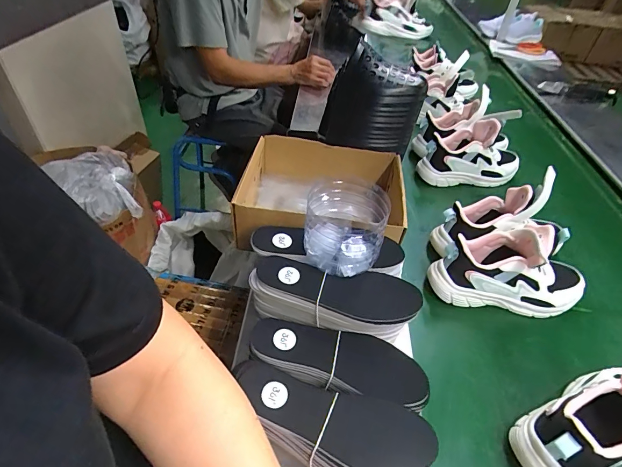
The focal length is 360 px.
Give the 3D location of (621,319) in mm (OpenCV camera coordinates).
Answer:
(514, 143, 595)

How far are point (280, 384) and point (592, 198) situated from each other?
33.66 inches

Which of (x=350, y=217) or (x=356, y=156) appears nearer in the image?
(x=350, y=217)

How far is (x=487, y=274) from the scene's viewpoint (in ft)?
1.788

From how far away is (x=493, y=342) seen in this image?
22.04 inches

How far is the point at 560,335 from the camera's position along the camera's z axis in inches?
22.13

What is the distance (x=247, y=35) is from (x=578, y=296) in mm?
1172

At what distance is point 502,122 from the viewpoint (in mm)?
771

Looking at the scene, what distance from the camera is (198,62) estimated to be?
3.648 ft

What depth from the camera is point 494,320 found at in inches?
23.10

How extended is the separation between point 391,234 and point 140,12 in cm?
251.9

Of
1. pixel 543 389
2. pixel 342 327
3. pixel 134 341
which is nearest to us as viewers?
pixel 134 341

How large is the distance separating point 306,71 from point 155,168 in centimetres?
124.2

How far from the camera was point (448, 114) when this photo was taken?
2.938ft

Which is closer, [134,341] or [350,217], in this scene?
[134,341]

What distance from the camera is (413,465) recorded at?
0.345m

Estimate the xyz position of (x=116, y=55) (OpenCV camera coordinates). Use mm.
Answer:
(-857, -786, 1584)

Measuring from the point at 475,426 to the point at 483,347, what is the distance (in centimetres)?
12.7

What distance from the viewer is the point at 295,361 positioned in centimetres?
42.1

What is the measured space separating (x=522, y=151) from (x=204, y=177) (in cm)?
134.3

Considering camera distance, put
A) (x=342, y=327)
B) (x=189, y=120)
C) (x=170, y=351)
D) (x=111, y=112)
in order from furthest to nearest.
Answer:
(x=111, y=112), (x=189, y=120), (x=342, y=327), (x=170, y=351)

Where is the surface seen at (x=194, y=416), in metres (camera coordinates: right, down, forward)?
(-0.077, 0.120, 0.235)

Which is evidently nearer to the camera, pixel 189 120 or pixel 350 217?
pixel 350 217
